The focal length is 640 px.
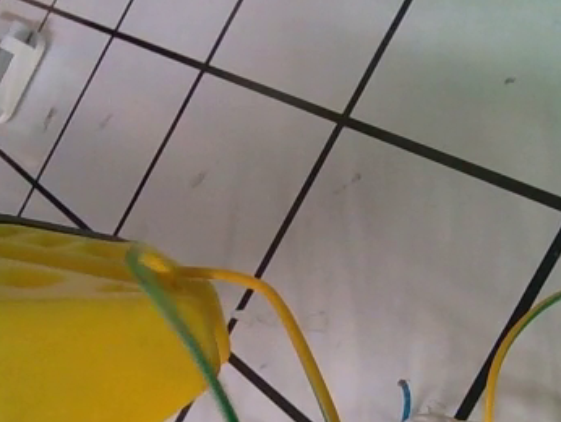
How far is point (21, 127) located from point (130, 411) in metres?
0.372

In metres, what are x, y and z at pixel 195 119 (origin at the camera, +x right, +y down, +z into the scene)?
(-0.040, -0.043, 0.310)

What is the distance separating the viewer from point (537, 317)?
17.3 centimetres

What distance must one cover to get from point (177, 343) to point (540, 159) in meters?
0.135

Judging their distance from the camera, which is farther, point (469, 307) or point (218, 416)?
point (218, 416)

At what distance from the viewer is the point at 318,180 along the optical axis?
24.6 cm

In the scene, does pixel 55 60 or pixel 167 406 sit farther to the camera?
pixel 55 60

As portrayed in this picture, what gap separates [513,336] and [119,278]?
11.6 cm

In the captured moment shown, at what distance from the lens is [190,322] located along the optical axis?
10.3cm

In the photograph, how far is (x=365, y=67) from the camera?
0.818 ft

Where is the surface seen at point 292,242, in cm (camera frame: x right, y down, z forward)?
(0.5, 1.2, 24.3)

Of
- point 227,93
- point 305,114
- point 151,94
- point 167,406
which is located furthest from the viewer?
point 151,94

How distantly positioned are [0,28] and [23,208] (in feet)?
0.495

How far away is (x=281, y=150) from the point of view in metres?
0.264

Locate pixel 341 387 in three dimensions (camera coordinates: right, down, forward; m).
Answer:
(0.020, 0.058, 0.207)

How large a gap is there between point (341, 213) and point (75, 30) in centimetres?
27.1

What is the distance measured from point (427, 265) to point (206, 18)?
7.58 inches

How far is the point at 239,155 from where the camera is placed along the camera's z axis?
0.281 metres

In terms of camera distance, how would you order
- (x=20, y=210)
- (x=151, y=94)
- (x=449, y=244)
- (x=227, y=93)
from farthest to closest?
1. (x=20, y=210)
2. (x=151, y=94)
3. (x=227, y=93)
4. (x=449, y=244)

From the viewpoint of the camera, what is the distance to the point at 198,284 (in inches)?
4.41

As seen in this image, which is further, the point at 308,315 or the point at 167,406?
the point at 308,315

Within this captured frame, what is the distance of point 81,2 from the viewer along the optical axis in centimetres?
43.3

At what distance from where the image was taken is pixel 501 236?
189mm
